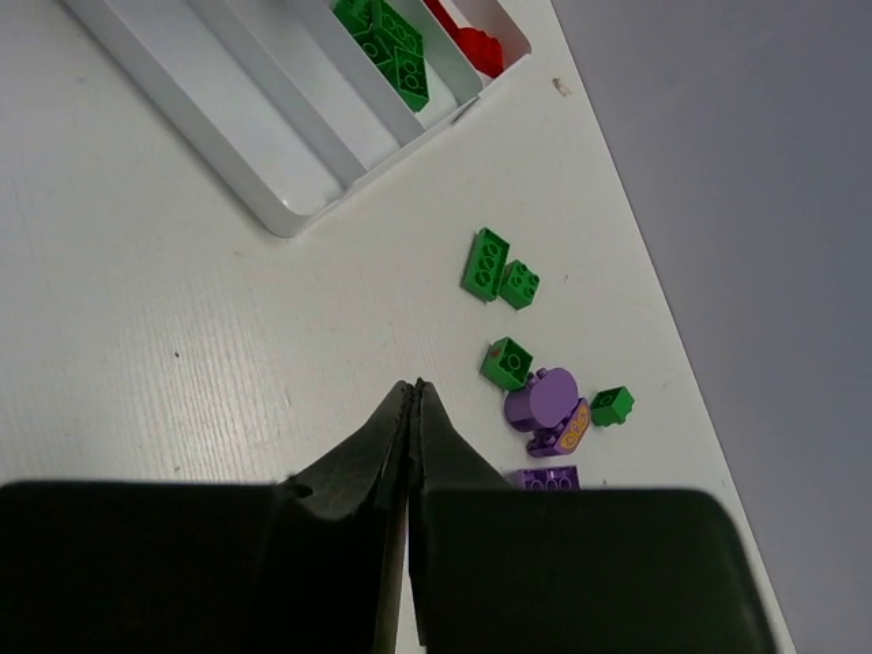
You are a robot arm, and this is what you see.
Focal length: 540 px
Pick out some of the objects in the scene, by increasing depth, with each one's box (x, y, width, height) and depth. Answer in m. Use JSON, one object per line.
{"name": "white divided tray", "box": [65, 0, 465, 237], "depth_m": 0.406}
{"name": "purple toy block", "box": [527, 398, 63, 60], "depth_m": 0.443}
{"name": "purple toy block", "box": [504, 368, 75, 64], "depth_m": 0.444}
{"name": "green toy block", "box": [481, 337, 52, 54], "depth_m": 0.445}
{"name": "green toy block", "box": [353, 29, 42, 51], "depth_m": 0.465}
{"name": "green toy block", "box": [390, 48, 39, 64], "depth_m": 0.473}
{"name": "green toy block", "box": [372, 0, 52, 57], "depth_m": 0.475}
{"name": "green toy block", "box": [499, 260, 41, 49], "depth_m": 0.478}
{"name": "green toy block", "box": [462, 228, 48, 74], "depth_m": 0.486}
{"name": "green toy block", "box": [590, 387, 45, 39], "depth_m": 0.491}

